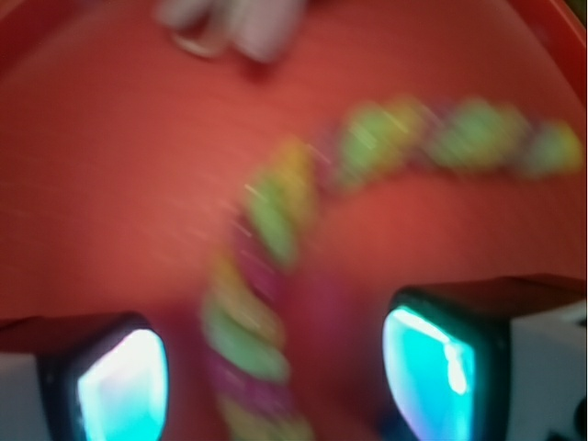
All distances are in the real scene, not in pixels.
How far does point column 335, row 206 sit from point column 137, row 40? Answer: That's roughly 8.1 centimeters.
Point column 156, row 97 closer than 4 centimeters to the lens? Answer: nope
Point column 156, row 97 is how far from point column 362, row 322? Answer: That's roughly 9.1 centimeters.
How far does point column 362, row 322 lie from the point of view of this shot? Answer: 8.8 centimeters or so.
